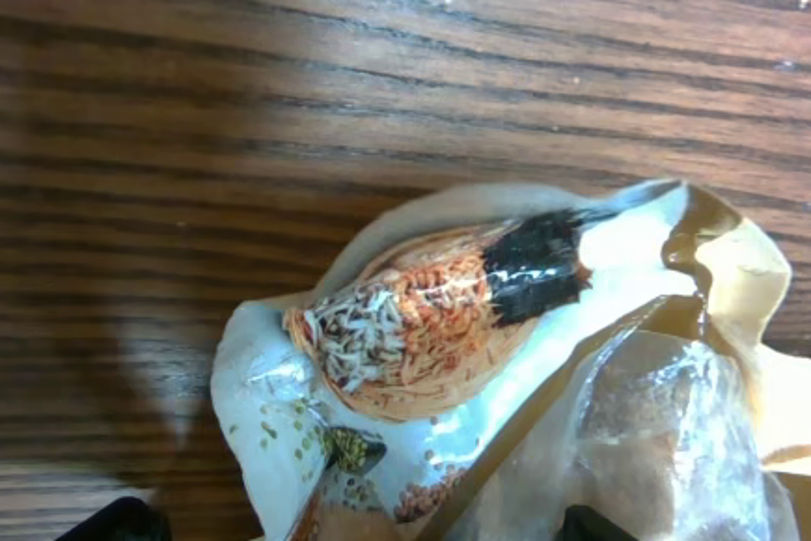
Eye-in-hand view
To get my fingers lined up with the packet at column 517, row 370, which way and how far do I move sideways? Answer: 24 millimeters right.
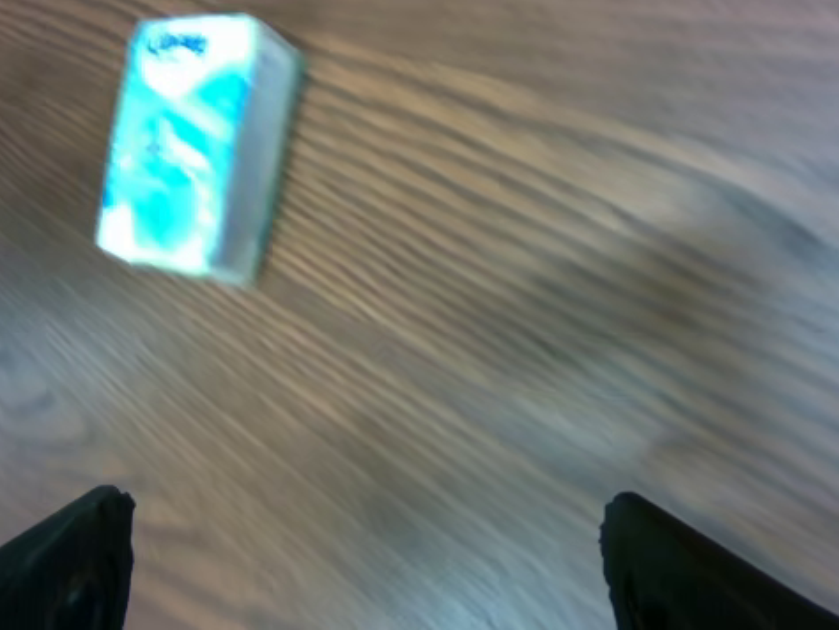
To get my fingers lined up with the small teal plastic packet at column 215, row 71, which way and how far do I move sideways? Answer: 47 millimeters left.
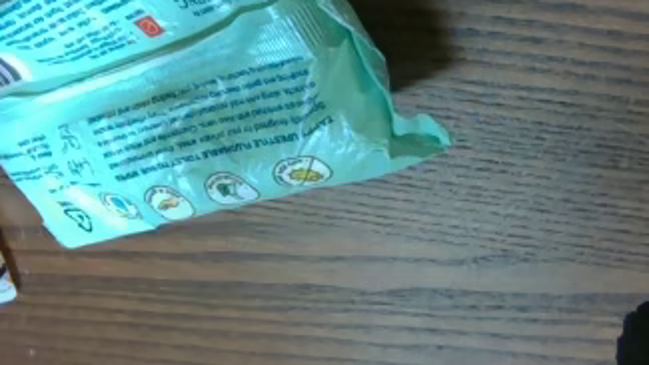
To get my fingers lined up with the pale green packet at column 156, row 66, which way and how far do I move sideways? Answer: 34 millimeters left.
